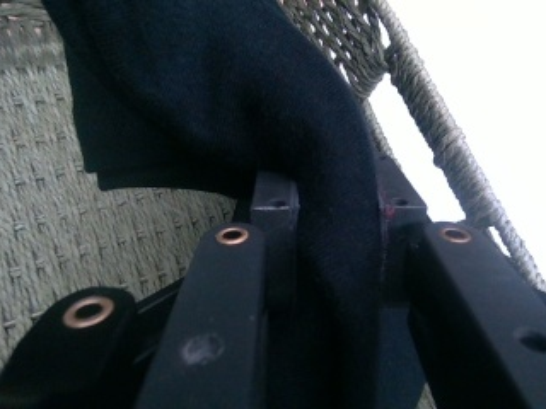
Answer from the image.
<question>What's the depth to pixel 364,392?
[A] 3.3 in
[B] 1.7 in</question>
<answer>[A]</answer>
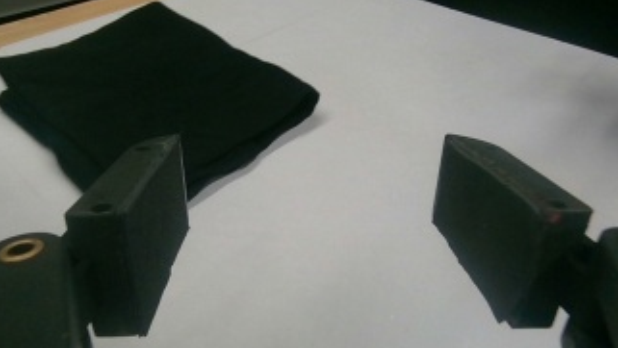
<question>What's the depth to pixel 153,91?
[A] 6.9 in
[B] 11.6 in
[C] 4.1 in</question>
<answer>[B]</answer>
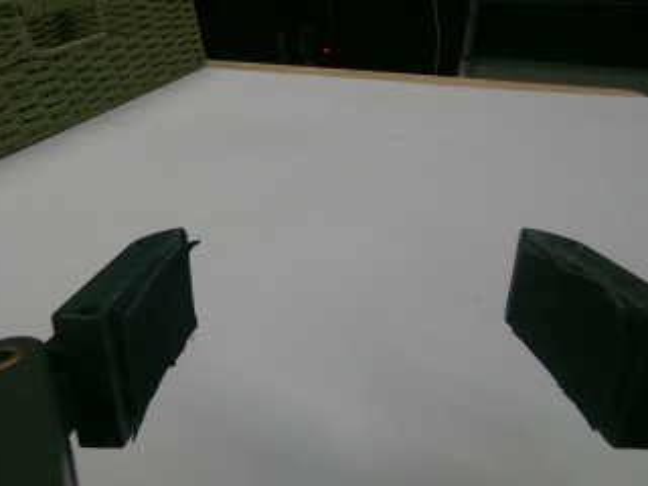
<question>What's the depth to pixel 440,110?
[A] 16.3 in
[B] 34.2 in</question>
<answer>[A]</answer>
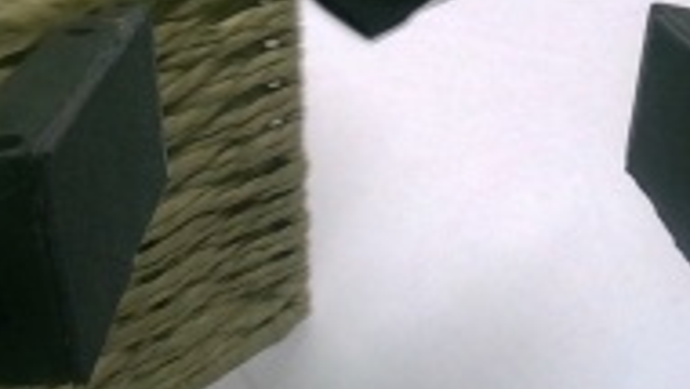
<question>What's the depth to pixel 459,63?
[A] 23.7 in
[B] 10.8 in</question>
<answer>[B]</answer>
